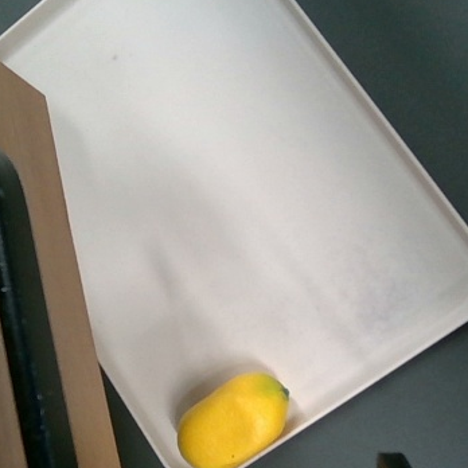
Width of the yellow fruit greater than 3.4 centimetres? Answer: yes
